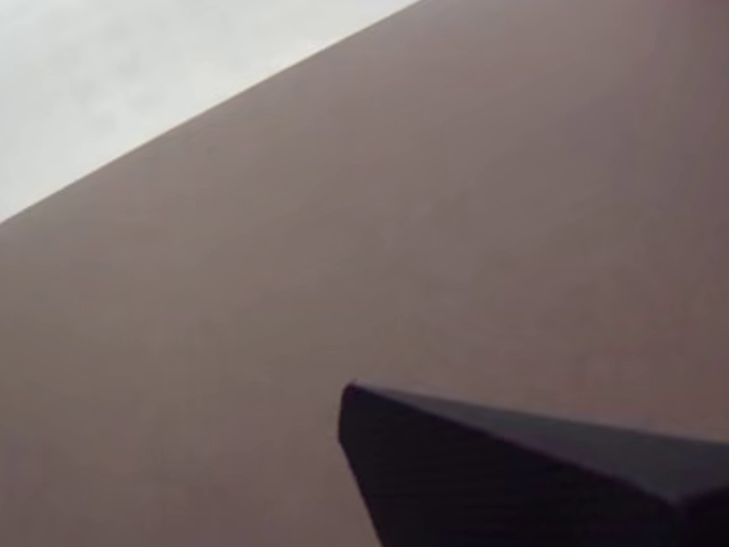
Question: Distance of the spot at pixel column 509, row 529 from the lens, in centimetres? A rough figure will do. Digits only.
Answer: 7

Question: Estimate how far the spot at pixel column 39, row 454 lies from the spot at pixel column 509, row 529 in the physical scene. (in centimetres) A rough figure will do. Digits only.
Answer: 22

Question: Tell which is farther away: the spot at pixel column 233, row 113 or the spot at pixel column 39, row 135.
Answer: spot at pixel column 39, row 135

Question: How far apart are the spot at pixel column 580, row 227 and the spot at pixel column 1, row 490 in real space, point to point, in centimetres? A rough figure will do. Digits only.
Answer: 25

